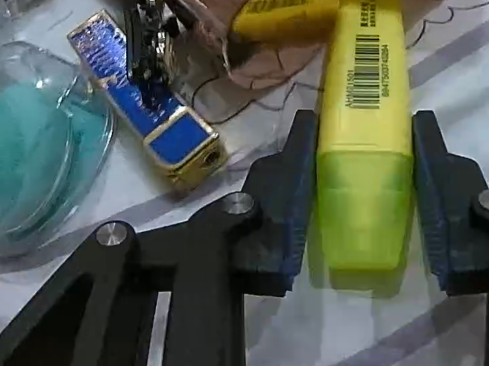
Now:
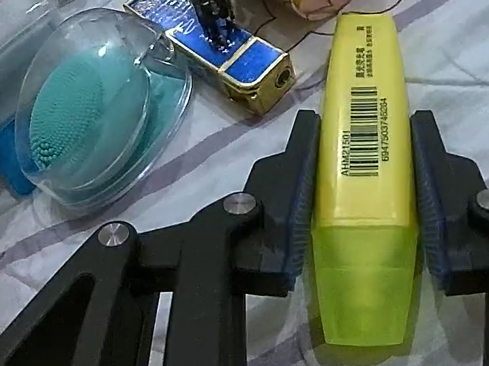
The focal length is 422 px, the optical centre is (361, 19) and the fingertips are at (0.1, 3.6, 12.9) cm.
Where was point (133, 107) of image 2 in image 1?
[53, 161]
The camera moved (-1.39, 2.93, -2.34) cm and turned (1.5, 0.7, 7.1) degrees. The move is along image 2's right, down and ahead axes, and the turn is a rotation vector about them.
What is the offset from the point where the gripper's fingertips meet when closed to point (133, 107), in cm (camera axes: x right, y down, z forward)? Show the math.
Match in image 1: (53, 161)
Lens distortion: too large to triangulate
Depth ≈ 11.2 cm
Right of the camera ≈ -6.9 cm
Down from the camera ≈ 2.7 cm
Offset = (right, down, depth) - fingertips = (-6.9, 2.7, 11.2) - (0.1, 3.6, 12.9) = (-7.0, -0.9, -1.7) cm
Between the fingers? no
